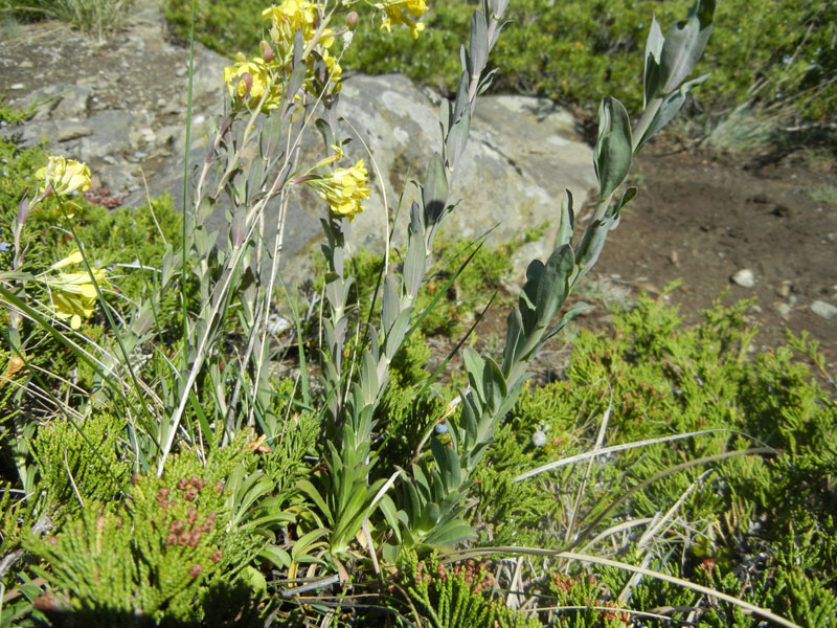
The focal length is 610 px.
Calculate the distance from the dry grass blade @ (619, 448) to the spot at pixel (146, 515). Tell me briefly.
=> Roughly 7.8 in.
Calculate the distance from the gray rock @ (403, 151) to the yellow flower cluster @ (74, 290). Tell me briefly.
=> Roughly 19.9 in.
Calculate the distance from the spot at pixel (429, 50) to the spot at pixel (738, 250). Tell me briefly.
=> Roughly 23.9 in.
Given the yellow flower cluster @ (74, 290) and the gray rock @ (403, 151), return the one farther from the camera. Tell me briefly.
=> I think the gray rock.
Can you tell how far the dry grass blade @ (619, 448) is from the camera? Tell me briefly.
=> 10.9 in or so.
